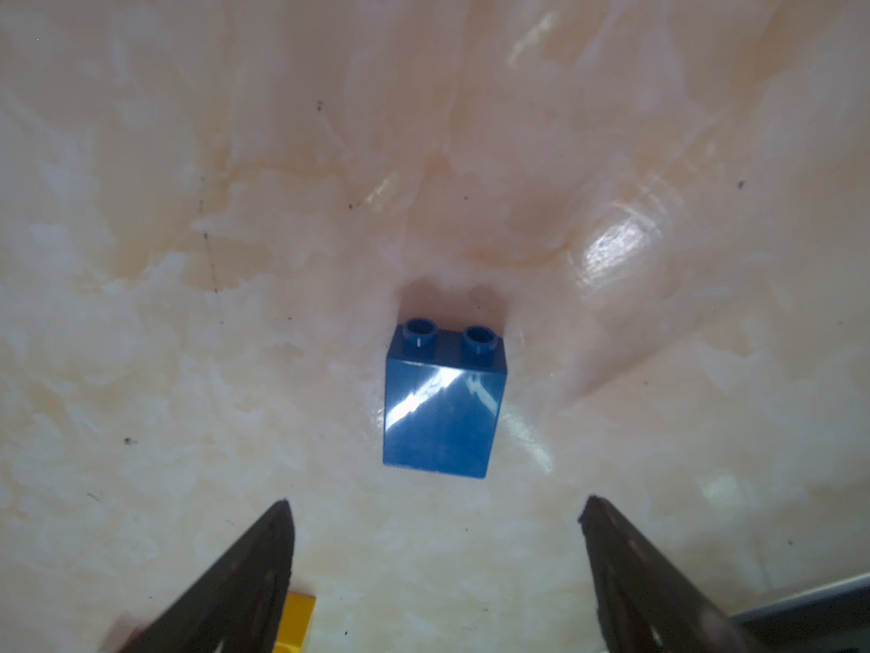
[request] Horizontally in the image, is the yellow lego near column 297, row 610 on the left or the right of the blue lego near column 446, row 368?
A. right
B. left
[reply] B
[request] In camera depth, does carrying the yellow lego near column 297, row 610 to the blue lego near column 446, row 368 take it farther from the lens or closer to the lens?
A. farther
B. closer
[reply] B
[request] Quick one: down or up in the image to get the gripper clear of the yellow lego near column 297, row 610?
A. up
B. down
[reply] A
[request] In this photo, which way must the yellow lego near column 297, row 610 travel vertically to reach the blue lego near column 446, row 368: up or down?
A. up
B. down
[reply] A
